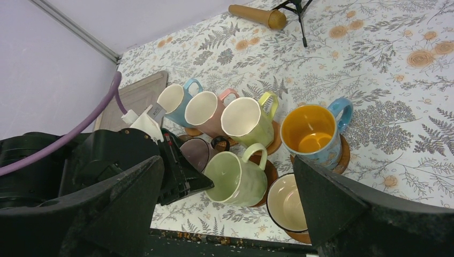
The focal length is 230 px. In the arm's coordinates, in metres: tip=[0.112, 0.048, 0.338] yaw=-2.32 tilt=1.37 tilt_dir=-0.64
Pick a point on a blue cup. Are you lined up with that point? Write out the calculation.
Blue cup: pixel (311, 128)
Where the gripper would land, going straight down: (317, 215)
Error right in the image ≈ 0.021 m, after correcting for the viewing angle (in raw pixels, the point is left of the landing spot)
Error up in the image ≈ 0.149 m
Image right, in the arm's axes = (cos(yaw), sin(yaw)) = (cos(-2.32), sin(-2.32)) = (-0.681, -0.732)
Image up, in the arm's axes = (-sin(yaw), cos(yaw)) = (0.732, -0.681)
Move = error right × image right + error up × image up = 0.021 × (-0.681, -0.732) + 0.149 × (0.732, -0.681) = (0.095, -0.117) m
Target = tip + move = (0.112, 0.048) + (0.095, -0.117) = (0.207, -0.069) m
Distance to move = √(0.095² + (-0.117)²) = 0.151 m
Lined up (within 0.02 m)? 0.151 ≥ 0.02, so no
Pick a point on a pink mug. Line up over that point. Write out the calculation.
Pink mug: pixel (205, 107)
Where the gripper would land, going straight down: (317, 215)
Error right in the image ≈ -0.179 m
Error up in the image ≈ 0.223 m
Image right, in the arm's axes = (cos(yaw), sin(yaw)) = (cos(-2.32), sin(-2.32)) = (-0.681, -0.732)
Image up, in the arm's axes = (-sin(yaw), cos(yaw)) = (0.732, -0.681)
Move = error right × image right + error up × image up = -0.179 × (-0.681, -0.732) + 0.223 × (0.732, -0.681) = (0.285, -0.021) m
Target = tip + move = (0.112, 0.048) + (0.285, -0.021) = (0.397, 0.027) m
Distance to move = √(0.285² + (-0.021)²) = 0.286 m
Lined up already (within 0.02 m)? 0.286 ≥ 0.02, so no
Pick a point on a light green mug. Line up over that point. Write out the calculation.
Light green mug: pixel (227, 171)
Where the gripper would land, going straight down: (317, 215)
Error right in the image ≈ -0.136 m
Error up in the image ≈ 0.079 m
Image right, in the arm's axes = (cos(yaw), sin(yaw)) = (cos(-2.32), sin(-2.32)) = (-0.681, -0.732)
Image up, in the arm's axes = (-sin(yaw), cos(yaw)) = (0.732, -0.681)
Move = error right × image right + error up × image up = -0.136 × (-0.681, -0.732) + 0.079 × (0.732, -0.681) = (0.150, 0.046) m
Target = tip + move = (0.112, 0.048) + (0.150, 0.046) = (0.262, 0.094) m
Distance to move = √(0.150² + 0.046²) = 0.157 m
Lined up already (within 0.02 m)? 0.157 ≥ 0.02, so no
